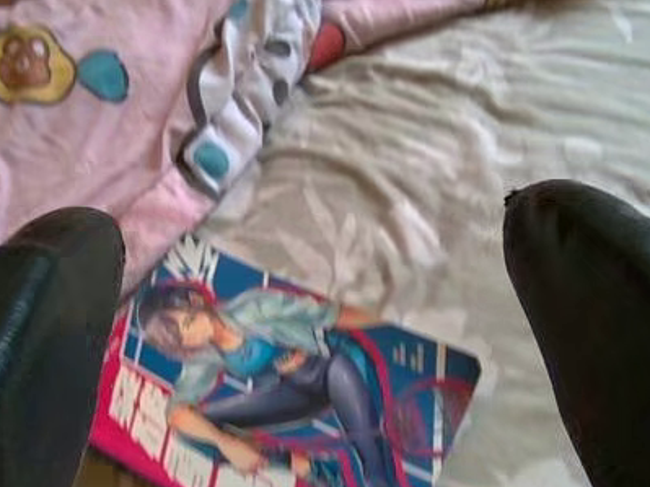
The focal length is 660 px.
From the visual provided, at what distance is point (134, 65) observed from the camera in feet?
1.719

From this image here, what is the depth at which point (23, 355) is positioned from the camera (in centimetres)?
5.9

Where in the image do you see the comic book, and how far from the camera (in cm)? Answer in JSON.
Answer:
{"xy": [285, 414], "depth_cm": 37.9}

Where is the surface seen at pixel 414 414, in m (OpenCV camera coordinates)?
(0.051, 0.099, 0.378)

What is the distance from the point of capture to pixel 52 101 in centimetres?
49.1

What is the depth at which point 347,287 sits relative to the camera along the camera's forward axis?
44.8 centimetres

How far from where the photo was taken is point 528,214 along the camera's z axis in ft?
0.326

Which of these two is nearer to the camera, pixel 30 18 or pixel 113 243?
pixel 113 243

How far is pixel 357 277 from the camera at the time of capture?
17.85 inches

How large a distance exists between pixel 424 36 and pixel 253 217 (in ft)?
0.838

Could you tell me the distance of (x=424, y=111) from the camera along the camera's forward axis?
56.0cm

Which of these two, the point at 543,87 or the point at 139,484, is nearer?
the point at 139,484

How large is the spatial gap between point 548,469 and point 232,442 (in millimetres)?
181

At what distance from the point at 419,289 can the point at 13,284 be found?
399 mm

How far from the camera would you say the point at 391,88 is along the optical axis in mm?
576

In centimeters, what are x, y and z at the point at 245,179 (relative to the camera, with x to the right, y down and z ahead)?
(-6.5, -5.0, 51.6)

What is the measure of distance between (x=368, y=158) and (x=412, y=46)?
0.482 ft

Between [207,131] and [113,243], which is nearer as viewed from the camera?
[113,243]
